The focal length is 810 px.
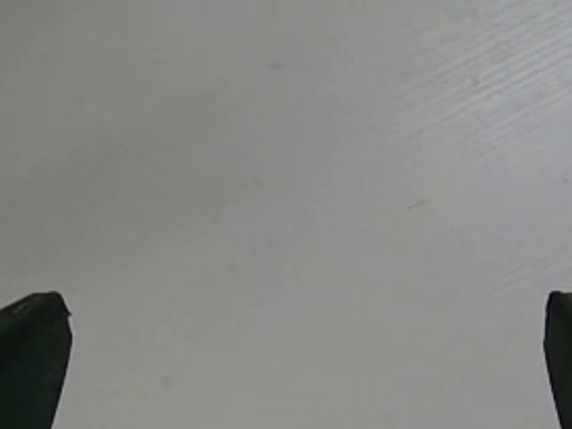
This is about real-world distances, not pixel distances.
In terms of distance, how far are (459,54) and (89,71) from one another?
188 millimetres

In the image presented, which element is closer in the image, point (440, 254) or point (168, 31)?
point (440, 254)

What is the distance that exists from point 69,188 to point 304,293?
13.2 centimetres

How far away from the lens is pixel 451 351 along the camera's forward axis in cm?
38.0

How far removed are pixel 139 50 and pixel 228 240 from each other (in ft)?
0.36

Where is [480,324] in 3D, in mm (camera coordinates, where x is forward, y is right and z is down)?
(379, 93, 52)

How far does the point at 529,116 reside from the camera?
38.5cm

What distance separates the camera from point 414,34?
1.307 feet

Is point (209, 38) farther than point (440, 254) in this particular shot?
Yes

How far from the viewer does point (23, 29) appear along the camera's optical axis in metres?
0.43

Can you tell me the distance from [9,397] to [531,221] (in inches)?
11.83

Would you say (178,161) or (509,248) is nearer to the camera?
(509,248)

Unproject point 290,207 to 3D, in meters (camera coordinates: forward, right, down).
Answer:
(0.399, 0.003, -0.004)

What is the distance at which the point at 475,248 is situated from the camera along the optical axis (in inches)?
15.09

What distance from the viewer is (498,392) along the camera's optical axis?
375 mm

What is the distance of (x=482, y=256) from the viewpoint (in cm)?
38.2

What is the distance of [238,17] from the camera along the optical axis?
1.355ft

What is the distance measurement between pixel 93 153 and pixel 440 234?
17.9 centimetres

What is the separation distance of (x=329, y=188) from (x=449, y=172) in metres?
0.06

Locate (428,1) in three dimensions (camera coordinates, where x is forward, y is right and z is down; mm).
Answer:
(399, 71, -106)

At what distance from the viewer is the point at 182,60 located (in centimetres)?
41.5
